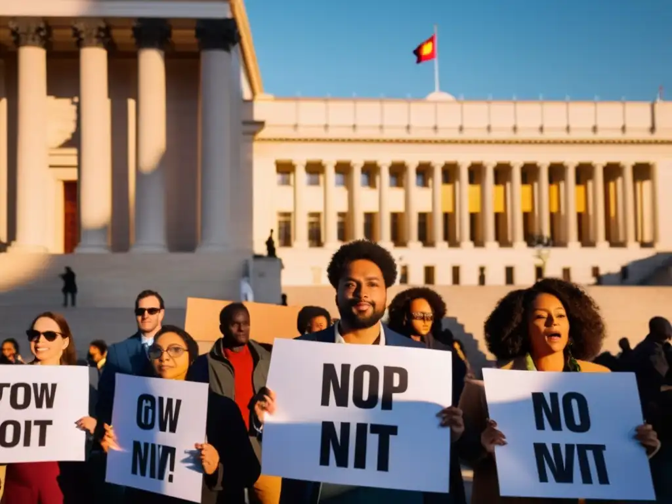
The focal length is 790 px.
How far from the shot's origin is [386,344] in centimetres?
450

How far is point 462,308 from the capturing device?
1252 inches

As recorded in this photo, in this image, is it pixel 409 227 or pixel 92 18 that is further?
pixel 409 227

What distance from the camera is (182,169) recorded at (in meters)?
38.2

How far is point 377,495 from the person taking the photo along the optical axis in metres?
4.29

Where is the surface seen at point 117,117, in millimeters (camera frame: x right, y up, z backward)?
(-10345, 6344, -37438)

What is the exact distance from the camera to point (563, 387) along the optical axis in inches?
168

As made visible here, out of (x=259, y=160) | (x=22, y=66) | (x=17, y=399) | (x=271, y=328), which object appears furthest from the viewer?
(x=259, y=160)

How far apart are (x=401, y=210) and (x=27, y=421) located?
57.4 meters

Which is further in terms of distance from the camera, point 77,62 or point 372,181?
point 372,181

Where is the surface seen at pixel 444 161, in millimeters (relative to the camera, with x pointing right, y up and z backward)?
(8138, 6761, -59344)

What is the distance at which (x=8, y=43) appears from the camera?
36.2 metres

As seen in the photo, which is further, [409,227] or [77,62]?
[409,227]

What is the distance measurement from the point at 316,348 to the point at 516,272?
179 ft

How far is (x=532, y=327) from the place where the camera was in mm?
4430

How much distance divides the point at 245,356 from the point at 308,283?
4969 cm

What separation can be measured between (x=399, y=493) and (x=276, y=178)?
56734 mm

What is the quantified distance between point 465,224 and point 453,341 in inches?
1972

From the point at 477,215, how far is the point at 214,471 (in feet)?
200

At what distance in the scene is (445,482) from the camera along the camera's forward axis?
4.14 meters

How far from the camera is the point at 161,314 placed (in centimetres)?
639

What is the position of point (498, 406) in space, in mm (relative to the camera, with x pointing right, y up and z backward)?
(867, -825, -4227)

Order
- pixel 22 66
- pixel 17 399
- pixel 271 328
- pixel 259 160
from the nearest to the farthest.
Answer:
pixel 17 399 → pixel 271 328 → pixel 22 66 → pixel 259 160
